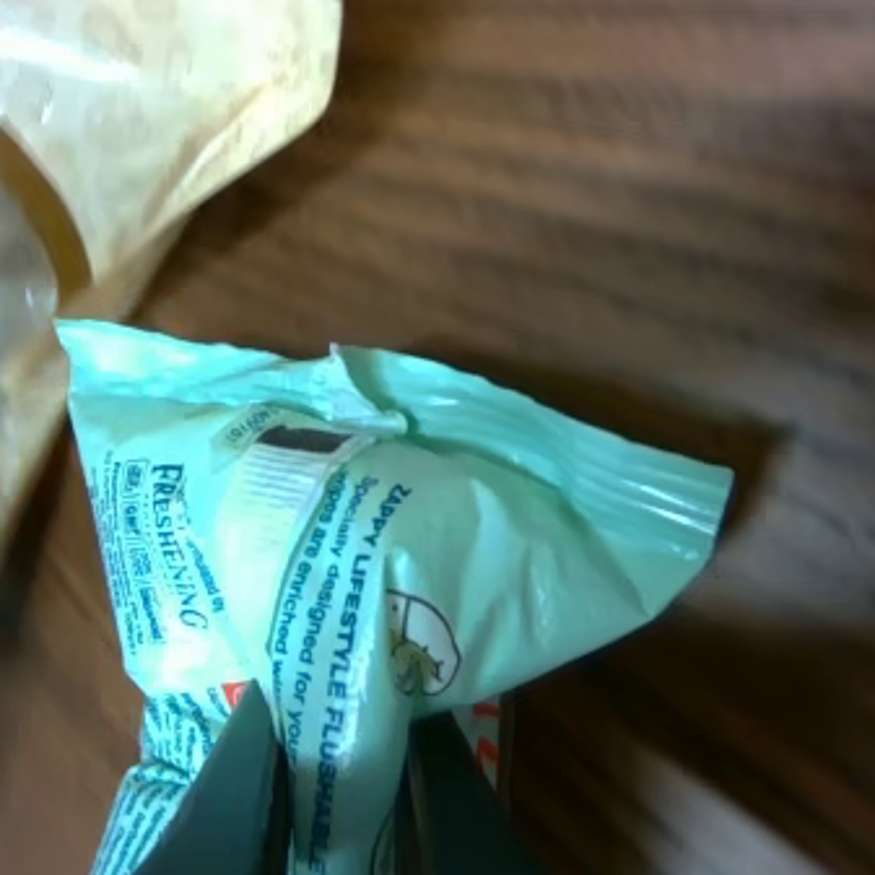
Operator: Quick one: fingertip distance to the teal packet located at (388, 538)?
Robot: Roughly 2.9 cm.
